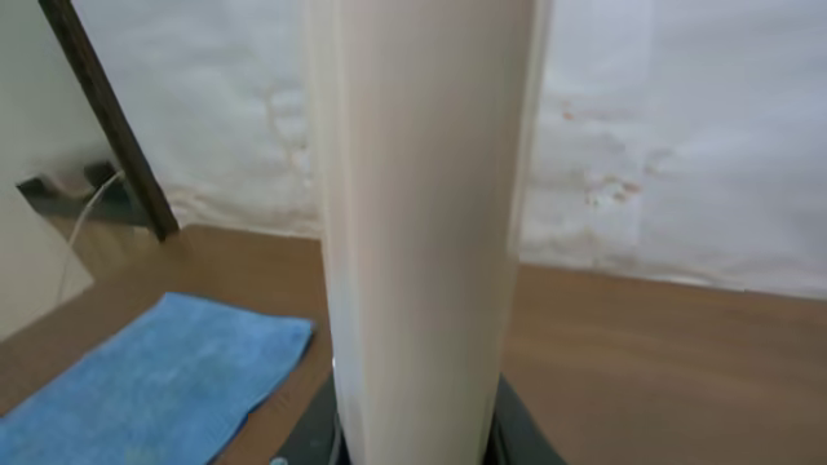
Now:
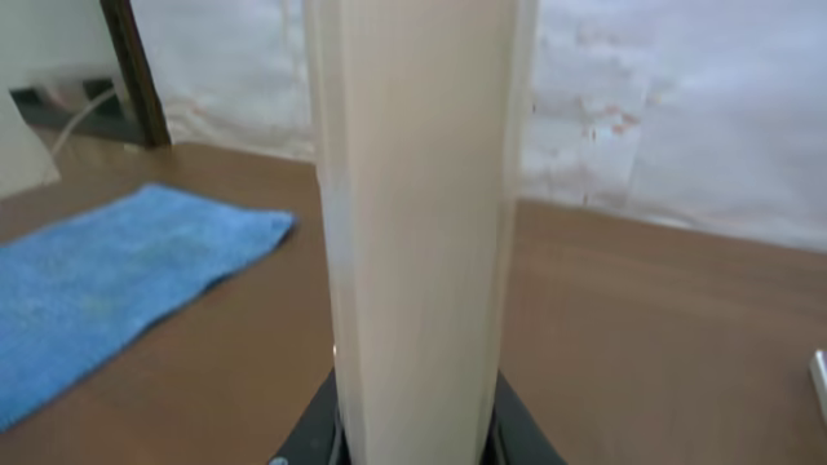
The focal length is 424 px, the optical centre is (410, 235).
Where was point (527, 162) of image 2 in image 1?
[530, 232]
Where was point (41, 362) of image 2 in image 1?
out of view
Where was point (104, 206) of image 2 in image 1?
[127, 323]
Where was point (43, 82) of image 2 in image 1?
[46, 172]
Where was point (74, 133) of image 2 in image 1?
[83, 220]
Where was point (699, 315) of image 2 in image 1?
[730, 404]
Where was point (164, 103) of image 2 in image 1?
[165, 190]
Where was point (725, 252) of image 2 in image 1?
[746, 313]
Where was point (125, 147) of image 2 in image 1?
[135, 230]
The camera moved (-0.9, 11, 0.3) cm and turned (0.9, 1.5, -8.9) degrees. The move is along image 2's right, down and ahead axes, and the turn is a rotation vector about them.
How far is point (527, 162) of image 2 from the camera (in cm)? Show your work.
Match in image 1: (530, 232)
Lens distortion: small
Without the rotation = (530, 232) rotated by (-0.9, -1.5, 8.9) degrees = (517, 256)
Shift in y = 256 - 162 = 94 px
Pixels from centre = 256 - 235 = 21 px
Depth = (focal length * move down - pixels from centre * move ahead) / shift = (424 * 11 - 21 * 0.3) / 94 = (4664 - 6.3) / 94 = 4657.7 / 94 = 49.5 cm
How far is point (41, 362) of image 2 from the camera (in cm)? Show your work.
Match in image 1: out of view, so can't triangulate
Depth by eye: about 32.3 cm
